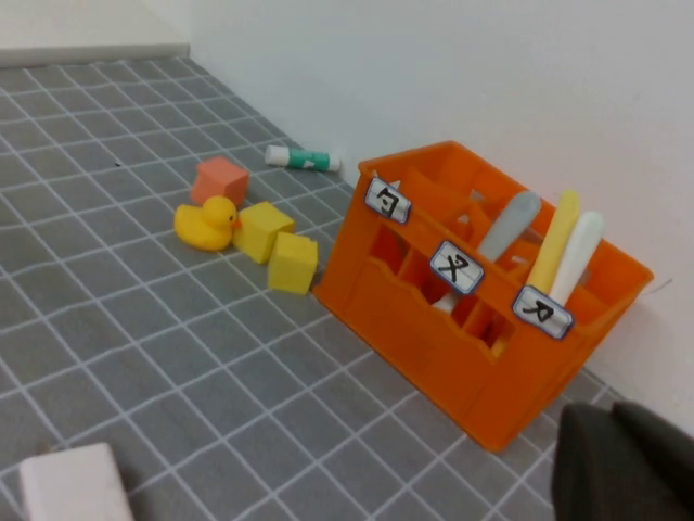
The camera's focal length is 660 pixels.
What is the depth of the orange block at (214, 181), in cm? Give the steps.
Physical size: about 4.6 cm
Opposite edges: (195, 181), (247, 181)
Size in the image = 247 - 195 = 52 px
Distance from the camera = focal length * physical size / size in the image = 660 * 4.6 / 52 = 58.4 cm
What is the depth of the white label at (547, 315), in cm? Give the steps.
Physical size: about 3.6 cm
Opposite edges: (517, 297), (569, 329)
Size in the image = sqrt((569 - 517)^2 + (329 - 297)^2) = 61 px
Distance from the camera = focal length * physical size / size in the image = 660 * 3.6 / 61 = 39.0 cm
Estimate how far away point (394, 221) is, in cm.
46.4
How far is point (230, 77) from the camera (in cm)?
80.0
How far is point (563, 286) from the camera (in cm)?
43.7
